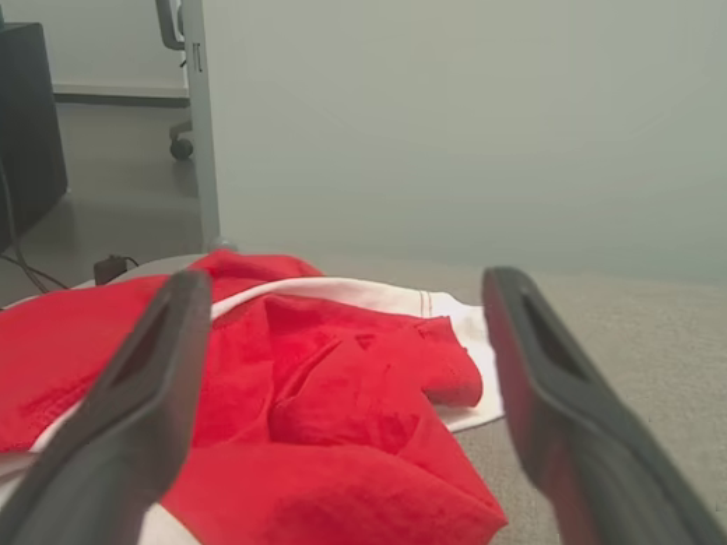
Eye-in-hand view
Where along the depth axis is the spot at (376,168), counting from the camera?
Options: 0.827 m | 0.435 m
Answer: 0.827 m
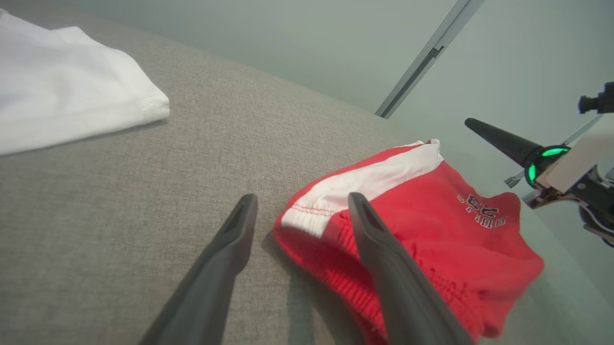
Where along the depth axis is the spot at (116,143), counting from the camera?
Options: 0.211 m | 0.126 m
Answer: 0.126 m
